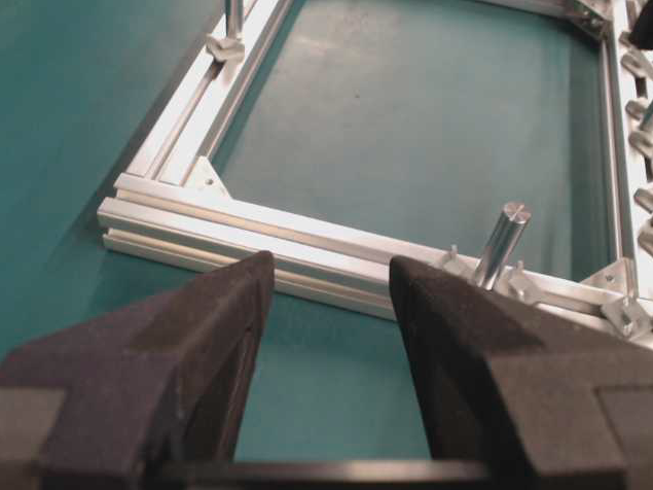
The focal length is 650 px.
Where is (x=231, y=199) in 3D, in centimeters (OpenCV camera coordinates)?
(-4.9, -2.4, 34.0)

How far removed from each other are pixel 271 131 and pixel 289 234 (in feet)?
0.348

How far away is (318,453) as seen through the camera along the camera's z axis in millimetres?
287

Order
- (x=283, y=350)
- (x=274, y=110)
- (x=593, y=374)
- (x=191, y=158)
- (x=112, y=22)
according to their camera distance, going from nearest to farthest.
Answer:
(x=593, y=374) → (x=283, y=350) → (x=191, y=158) → (x=274, y=110) → (x=112, y=22)

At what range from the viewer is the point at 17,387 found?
0.239 ft

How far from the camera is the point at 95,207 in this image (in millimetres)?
360

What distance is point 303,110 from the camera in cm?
43.2

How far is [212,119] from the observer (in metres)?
0.384

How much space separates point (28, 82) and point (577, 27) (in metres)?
0.421

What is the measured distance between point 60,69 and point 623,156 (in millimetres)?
365

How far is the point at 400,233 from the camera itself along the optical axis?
0.373 metres

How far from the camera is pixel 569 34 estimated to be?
528mm

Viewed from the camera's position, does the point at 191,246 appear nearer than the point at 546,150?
Yes

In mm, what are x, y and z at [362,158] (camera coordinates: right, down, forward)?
(22, -54, 409)

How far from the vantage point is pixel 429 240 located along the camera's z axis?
372mm

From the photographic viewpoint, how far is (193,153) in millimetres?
366

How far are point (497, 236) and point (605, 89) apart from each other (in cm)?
23.0

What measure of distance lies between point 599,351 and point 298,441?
0.743 feet

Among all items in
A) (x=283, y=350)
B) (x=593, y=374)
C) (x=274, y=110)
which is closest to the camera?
(x=593, y=374)

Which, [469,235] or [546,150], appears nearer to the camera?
[469,235]

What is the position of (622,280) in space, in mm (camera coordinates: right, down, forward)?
(152, 18, 337)

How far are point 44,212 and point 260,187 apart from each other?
0.393ft

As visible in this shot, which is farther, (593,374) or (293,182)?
(293,182)
